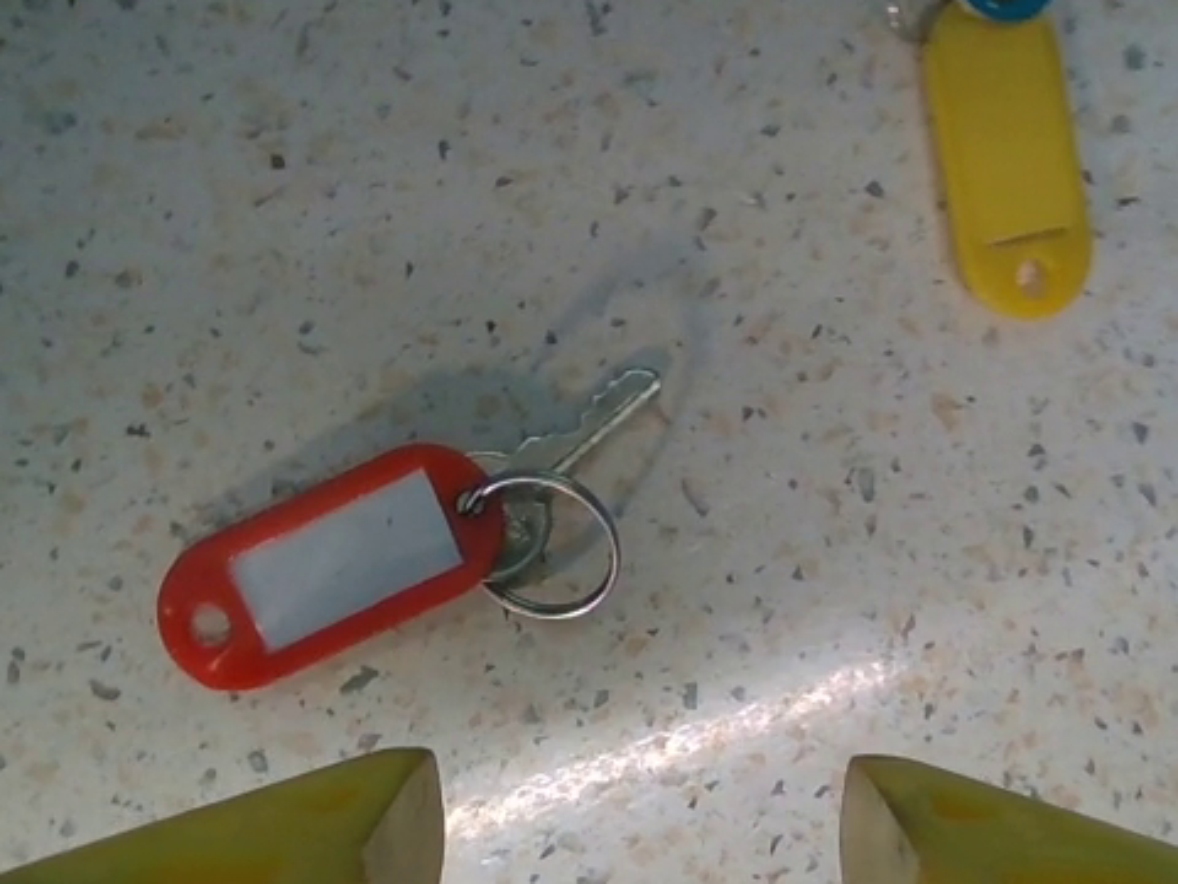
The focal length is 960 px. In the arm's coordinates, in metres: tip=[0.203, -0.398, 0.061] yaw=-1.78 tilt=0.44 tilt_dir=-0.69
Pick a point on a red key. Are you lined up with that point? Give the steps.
Red key: at (312, 568)
Spot straight below the gripper: (573, 661)
Gap right in the picture: about -0.036 m
Gap up in the picture: about 0.016 m
Picture right, in the arm's axes = (cos(yaw), sin(yaw)) = (cos(-1.78), sin(-1.78)) = (-0.208, -0.978)
Picture up, in the arm's axes = (-sin(yaw), cos(yaw)) = (0.978, -0.208)
Move = gap right * picture right + gap up * picture up = -0.036 * (-0.208, -0.978) + 0.016 * (0.978, -0.208) = (0.023, 0.032) m
Target = tip + move = (0.203, -0.398) + (0.023, 0.032) = (0.226, -0.366) m
Length of the move = sqrt(0.023^2 + 0.032^2) = 0.039 m
Lined up (within 0.02 m)? 0.039 >= 0.02, so no
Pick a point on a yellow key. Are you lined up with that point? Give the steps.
Yellow key: at (1009, 165)
Spot straight below the gripper: (573, 661)
Gap right in the picture: about 0.064 m
Gap up in the picture: about 0.072 m
Picture right, in the arm's axes = (cos(yaw), sin(yaw)) = (cos(-1.78), sin(-1.78)) = (-0.208, -0.978)
Picture up, in the arm's axes = (-sin(yaw), cos(yaw)) = (0.978, -0.208)
Move = gap right * picture right + gap up * picture up = 0.064 * (-0.208, -0.978) + 0.072 * (0.978, -0.208) = (0.057, -0.078) m
Target = tip + move = (0.203, -0.398) + (0.057, -0.078) = (0.260, -0.476) m
Length of the move = sqrt(0.057^2 + (-0.078)^2) = 0.097 m
Lined up (within 0.02 m)? 0.097 >= 0.02, so no
